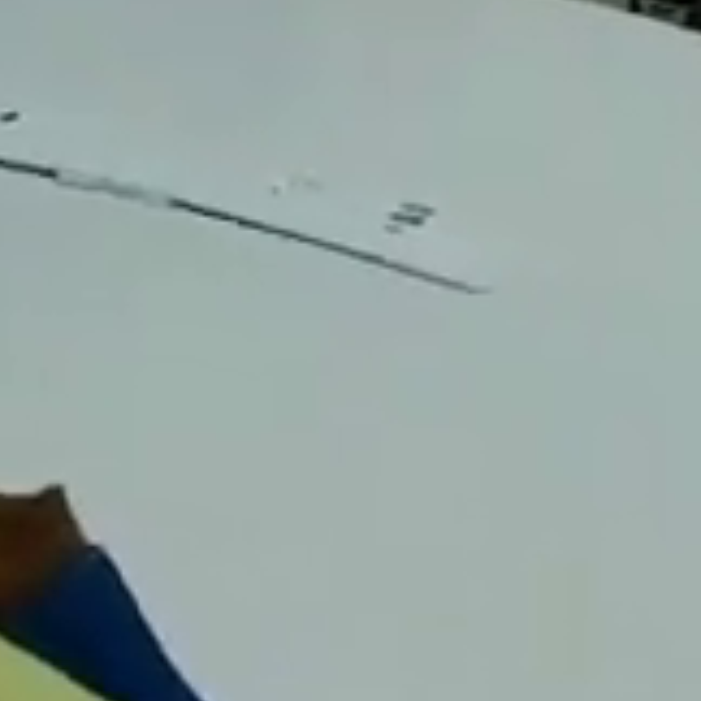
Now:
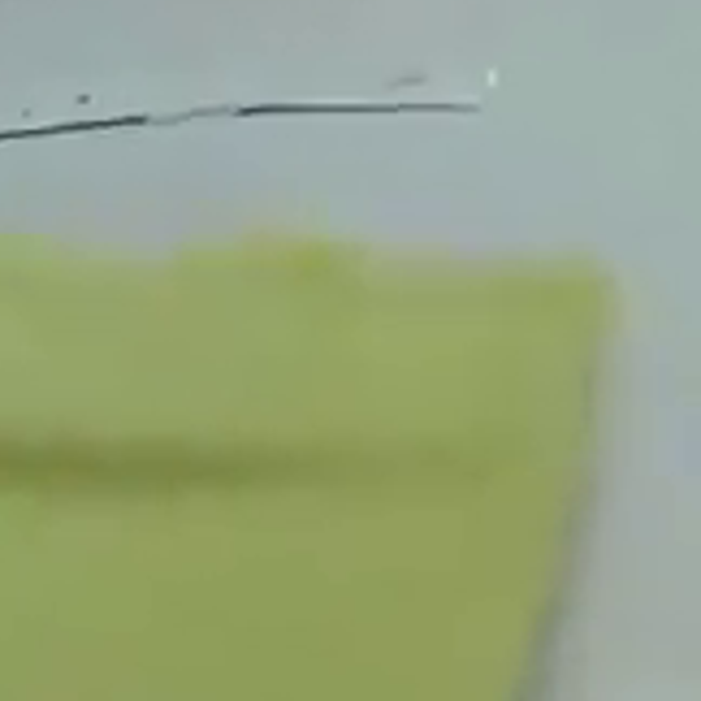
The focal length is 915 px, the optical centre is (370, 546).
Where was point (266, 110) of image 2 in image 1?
[212, 207]
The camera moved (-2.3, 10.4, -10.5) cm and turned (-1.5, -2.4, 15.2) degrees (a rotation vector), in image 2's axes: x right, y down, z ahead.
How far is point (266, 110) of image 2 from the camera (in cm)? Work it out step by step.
In image 1: (212, 207)
Lens distortion: too large to triangulate
Estimated depth ≈ 41.6 cm
